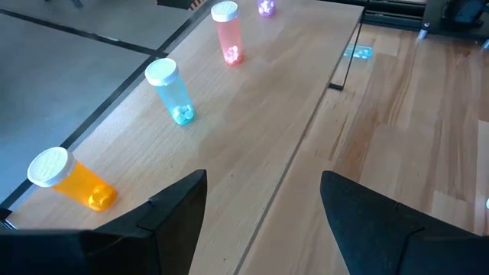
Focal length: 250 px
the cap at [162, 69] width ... 2.7 cm
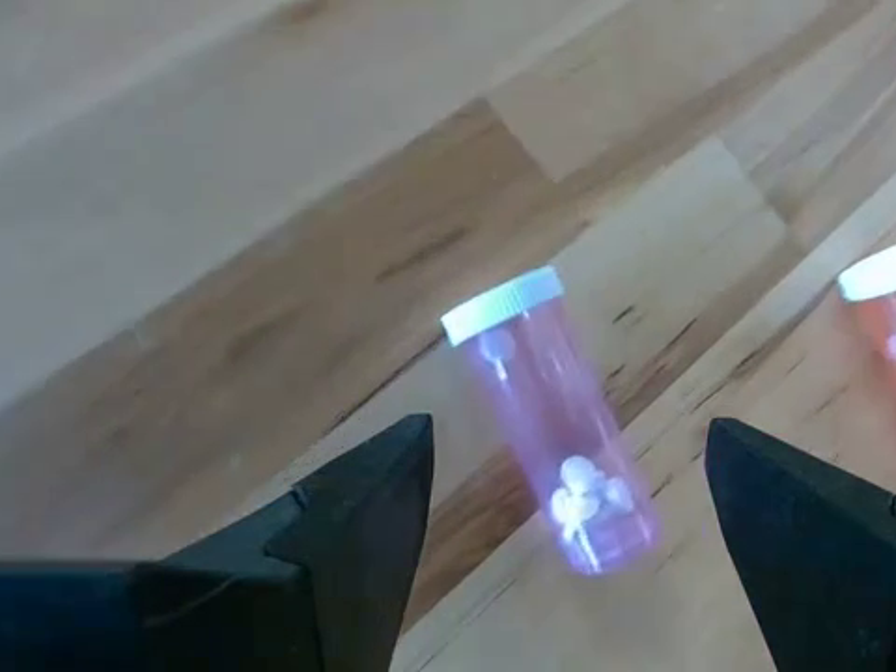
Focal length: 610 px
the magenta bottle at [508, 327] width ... 2.5 cm
